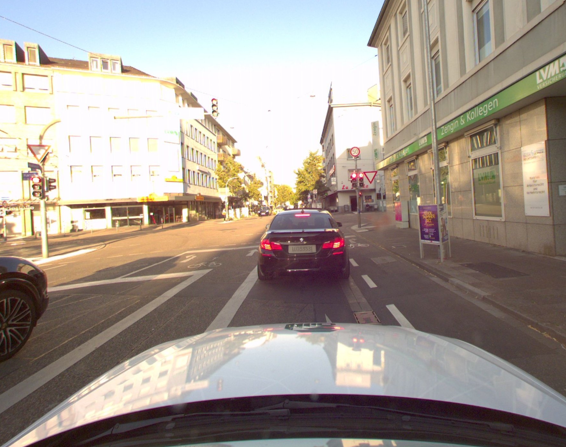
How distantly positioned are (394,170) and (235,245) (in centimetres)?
997

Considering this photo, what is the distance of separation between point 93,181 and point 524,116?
122 feet

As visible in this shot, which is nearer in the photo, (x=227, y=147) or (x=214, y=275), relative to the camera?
(x=214, y=275)

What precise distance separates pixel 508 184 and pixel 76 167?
37565mm

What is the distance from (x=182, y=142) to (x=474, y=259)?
37547mm

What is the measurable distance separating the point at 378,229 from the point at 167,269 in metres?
10.6

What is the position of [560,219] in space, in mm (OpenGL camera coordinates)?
(5721, 85, -6001)

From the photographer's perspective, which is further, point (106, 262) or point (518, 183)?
point (106, 262)

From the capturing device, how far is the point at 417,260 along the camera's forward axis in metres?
6.94

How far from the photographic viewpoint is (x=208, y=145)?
4972 cm

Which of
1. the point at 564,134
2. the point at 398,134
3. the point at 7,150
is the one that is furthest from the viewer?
the point at 7,150

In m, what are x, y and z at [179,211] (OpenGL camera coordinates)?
(-15.83, 1.94, -49.32)

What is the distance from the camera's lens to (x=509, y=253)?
6.79 metres

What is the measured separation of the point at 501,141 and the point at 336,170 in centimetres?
4034

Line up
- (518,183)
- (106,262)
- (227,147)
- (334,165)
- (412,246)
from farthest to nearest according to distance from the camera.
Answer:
(227,147) > (334,165) > (106,262) > (412,246) > (518,183)

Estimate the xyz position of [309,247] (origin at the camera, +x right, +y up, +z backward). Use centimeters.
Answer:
(51, -43, -581)

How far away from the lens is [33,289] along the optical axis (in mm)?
4002

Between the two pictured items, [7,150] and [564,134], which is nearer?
[564,134]

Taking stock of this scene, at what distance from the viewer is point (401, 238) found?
11.0 metres

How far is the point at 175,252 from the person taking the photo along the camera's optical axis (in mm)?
11597

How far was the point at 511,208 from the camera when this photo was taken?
7178 millimetres

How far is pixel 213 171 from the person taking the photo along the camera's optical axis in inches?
2030

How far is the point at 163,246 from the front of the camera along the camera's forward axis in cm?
1421
